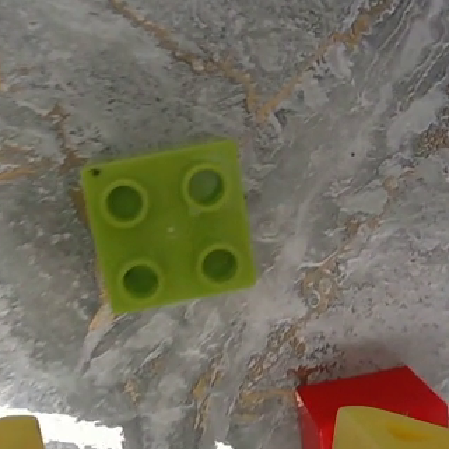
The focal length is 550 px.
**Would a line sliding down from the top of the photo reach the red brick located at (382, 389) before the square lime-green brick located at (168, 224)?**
No

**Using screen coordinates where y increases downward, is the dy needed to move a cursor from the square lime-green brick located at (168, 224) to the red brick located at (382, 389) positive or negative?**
Positive

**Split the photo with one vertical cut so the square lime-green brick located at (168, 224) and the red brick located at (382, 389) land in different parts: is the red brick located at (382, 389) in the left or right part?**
Right

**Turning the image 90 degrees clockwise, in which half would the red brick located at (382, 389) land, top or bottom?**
Bottom

